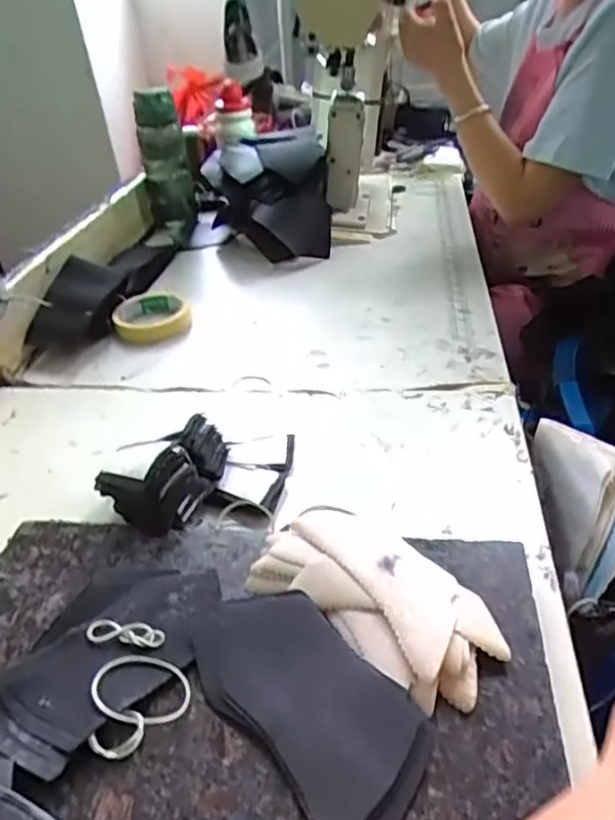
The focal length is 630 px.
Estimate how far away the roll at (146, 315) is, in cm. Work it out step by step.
Edge pixels: (114, 329), (191, 308)
Actual span ≈ 9.9 cm
Span in the image = √((191 - 114)² + (329 - 308)²) = 80 px
Depth = focal length · actual span / span in the image = 630 · 9.9 / 80 = 78.0 cm
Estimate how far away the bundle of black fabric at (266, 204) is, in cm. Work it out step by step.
Edge pixels: (275, 132), (274, 263)
Actual span ≈ 19.4 cm
Span in the image = √((275 - 274)² + (263 - 132)²) = 131 px
Depth = focal length · actual span / span in the image = 630 · 19.4 / 131 = 93.3 cm
